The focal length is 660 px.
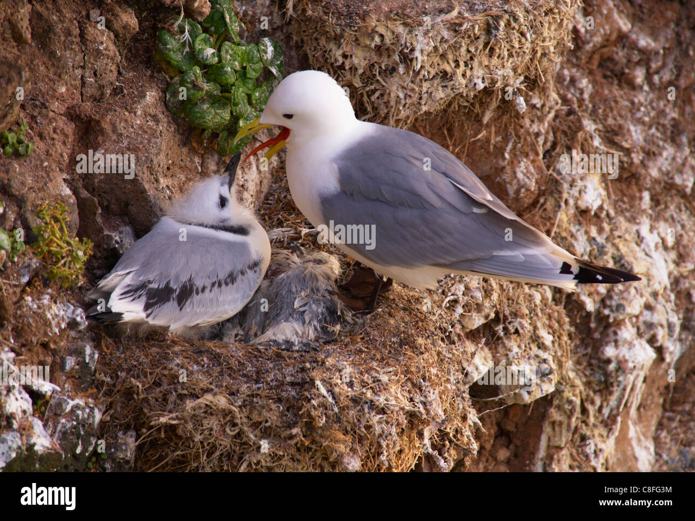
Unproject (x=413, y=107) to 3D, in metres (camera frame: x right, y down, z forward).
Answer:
(0.41, -0.96, 4.14)

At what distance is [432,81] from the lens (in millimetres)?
4083

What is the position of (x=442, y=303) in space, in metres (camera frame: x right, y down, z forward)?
(0.59, 0.27, 4.07)

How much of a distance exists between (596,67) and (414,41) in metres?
1.89

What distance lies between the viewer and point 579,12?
4933 mm

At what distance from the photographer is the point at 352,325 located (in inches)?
138

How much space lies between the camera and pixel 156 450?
2.96 meters

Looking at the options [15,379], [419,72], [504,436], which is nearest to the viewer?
[15,379]

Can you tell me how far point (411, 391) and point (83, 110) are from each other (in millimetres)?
2115

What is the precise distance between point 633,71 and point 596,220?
122 centimetres

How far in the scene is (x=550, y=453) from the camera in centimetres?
469

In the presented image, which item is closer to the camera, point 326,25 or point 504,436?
point 326,25

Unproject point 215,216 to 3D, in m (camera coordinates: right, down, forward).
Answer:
(-0.70, -0.23, 3.49)

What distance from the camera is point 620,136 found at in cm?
509

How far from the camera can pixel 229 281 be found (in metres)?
3.34

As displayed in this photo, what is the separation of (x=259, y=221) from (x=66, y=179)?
4.41 ft

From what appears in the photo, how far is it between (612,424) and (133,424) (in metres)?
3.50

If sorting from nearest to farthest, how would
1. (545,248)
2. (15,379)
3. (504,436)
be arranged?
(15,379) → (545,248) → (504,436)

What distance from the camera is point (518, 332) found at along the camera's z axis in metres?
4.61

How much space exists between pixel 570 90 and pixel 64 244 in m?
3.83

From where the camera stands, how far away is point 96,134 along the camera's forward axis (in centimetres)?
331

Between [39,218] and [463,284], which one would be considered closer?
[39,218]

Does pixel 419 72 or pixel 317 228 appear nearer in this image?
pixel 317 228
